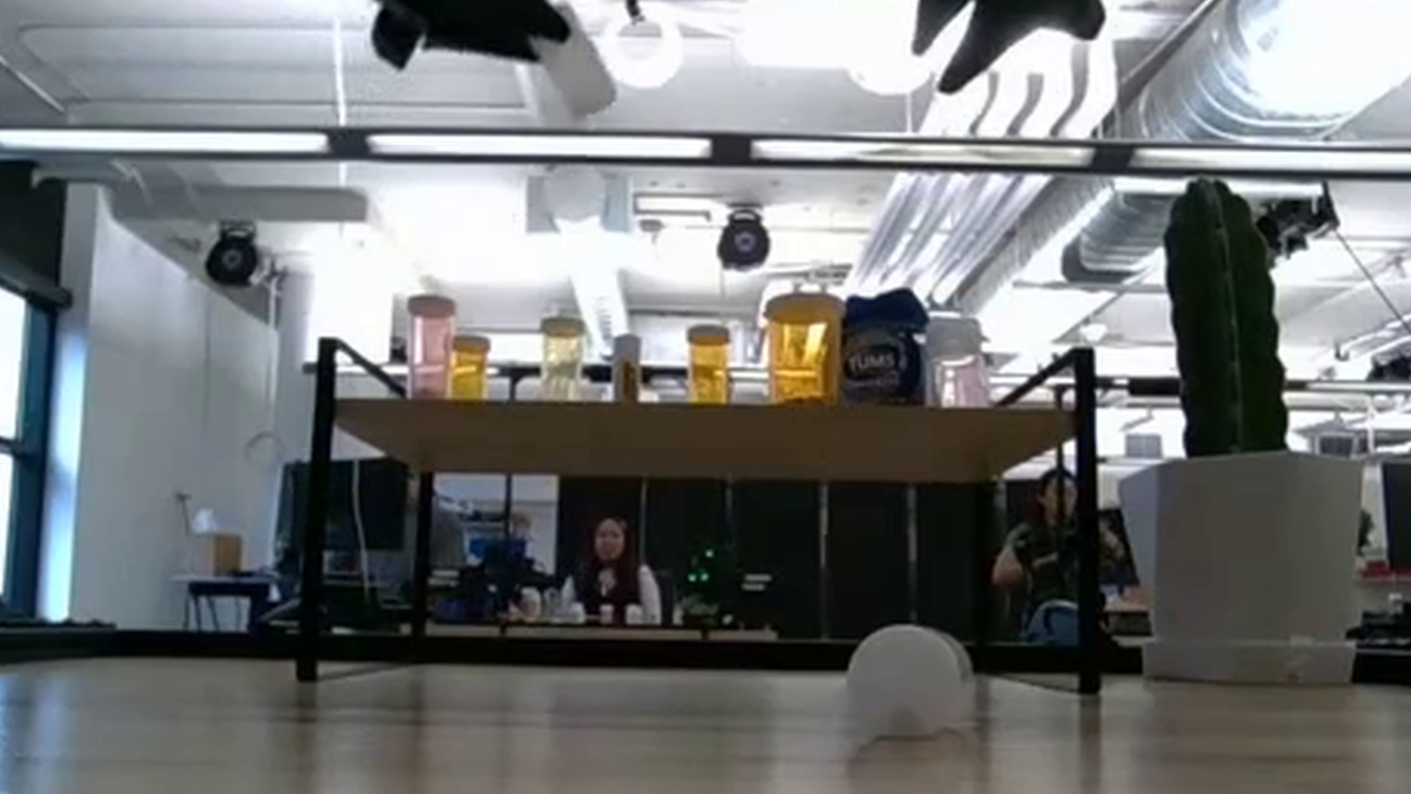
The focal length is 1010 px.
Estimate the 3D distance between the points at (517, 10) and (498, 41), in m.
0.039
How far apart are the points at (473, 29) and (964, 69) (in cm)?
29.0
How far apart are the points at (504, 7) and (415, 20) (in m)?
0.071
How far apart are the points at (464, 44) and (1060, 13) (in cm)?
34.6
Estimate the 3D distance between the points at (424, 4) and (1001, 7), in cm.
33.4
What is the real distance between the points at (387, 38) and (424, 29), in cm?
2.8
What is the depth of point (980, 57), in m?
0.557
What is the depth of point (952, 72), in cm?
56.5
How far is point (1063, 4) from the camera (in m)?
0.556
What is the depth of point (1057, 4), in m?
0.554
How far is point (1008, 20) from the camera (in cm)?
55.4
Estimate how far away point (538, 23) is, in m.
0.584
